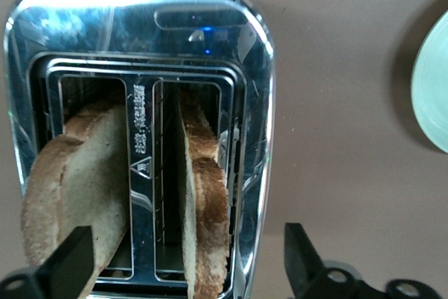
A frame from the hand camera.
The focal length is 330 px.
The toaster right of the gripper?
No.
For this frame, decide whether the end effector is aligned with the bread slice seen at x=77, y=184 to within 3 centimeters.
No.
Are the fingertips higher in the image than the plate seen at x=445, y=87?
No.
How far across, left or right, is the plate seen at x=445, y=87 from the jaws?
Right: 26.1 centimeters.
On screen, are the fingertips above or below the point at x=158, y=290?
Above.
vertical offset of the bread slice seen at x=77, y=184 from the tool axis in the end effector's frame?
Up: 2.2 centimeters.
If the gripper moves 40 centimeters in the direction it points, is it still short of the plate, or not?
No.
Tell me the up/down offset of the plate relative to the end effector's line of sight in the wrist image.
Up: 6.7 centimeters.
